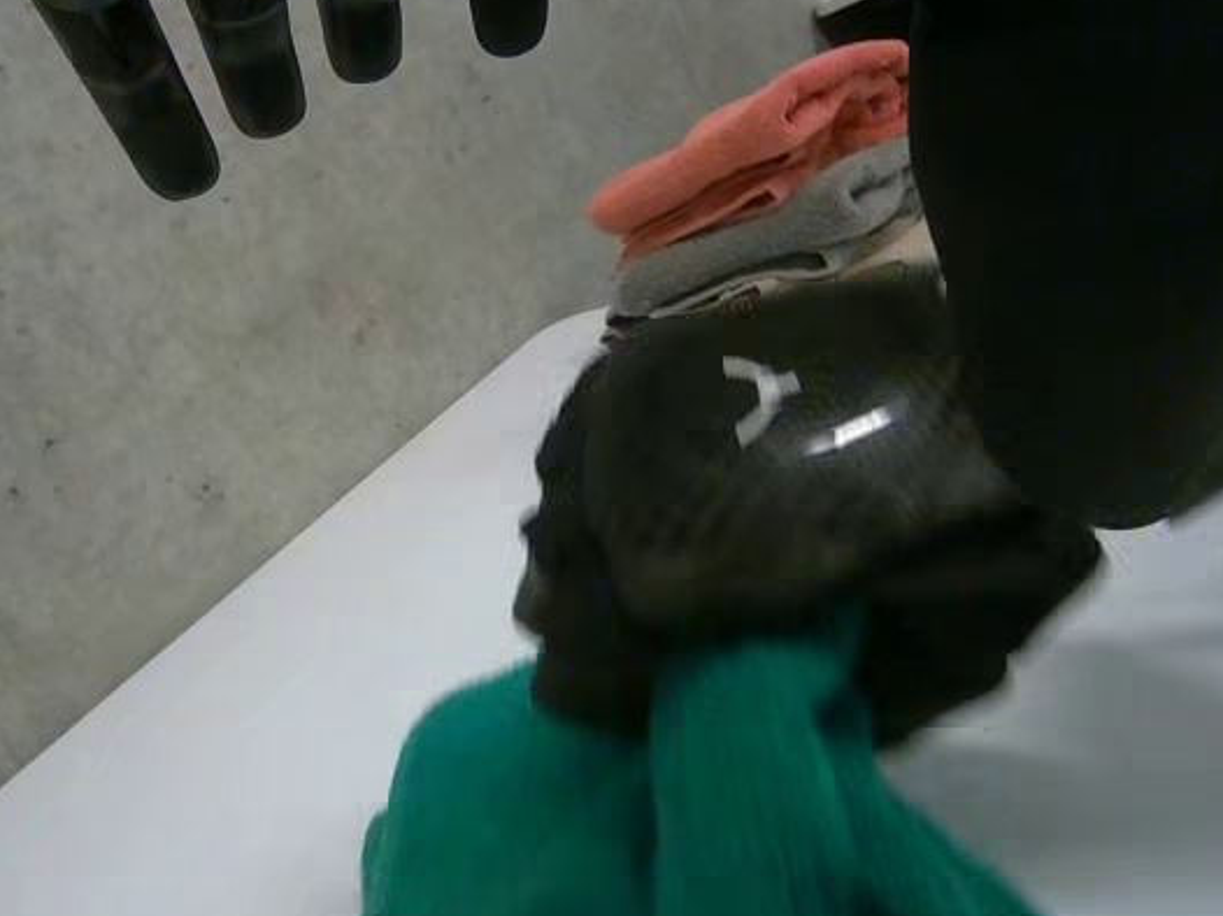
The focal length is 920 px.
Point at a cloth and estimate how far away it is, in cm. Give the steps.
Position in the image: (840, 103)
Edge pixels: (733, 104), (785, 197)
Size in the image = √((785 − 733)² + (197 − 104)²) = 107 px
True size ≈ 6.7 cm
Depth = focal length × true size ÷ size in the image = 920 × 6.7 ÷ 107 = 57.6 cm
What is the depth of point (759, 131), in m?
0.563
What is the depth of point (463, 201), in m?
0.941
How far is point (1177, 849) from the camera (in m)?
0.228
